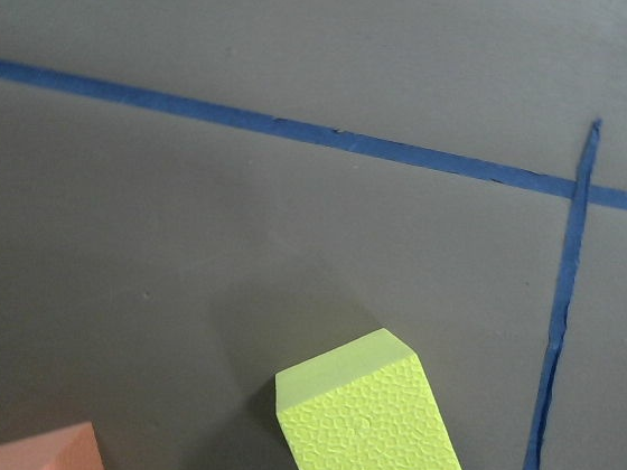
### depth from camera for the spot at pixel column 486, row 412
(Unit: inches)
10.0 in

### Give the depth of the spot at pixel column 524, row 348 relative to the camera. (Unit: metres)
0.256 m

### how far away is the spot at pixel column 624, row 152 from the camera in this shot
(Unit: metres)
0.260 m

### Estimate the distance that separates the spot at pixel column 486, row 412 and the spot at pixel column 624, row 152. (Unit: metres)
0.148 m

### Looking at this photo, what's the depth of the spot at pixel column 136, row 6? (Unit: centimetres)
24.9 cm

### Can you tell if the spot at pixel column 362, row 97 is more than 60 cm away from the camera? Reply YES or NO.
NO

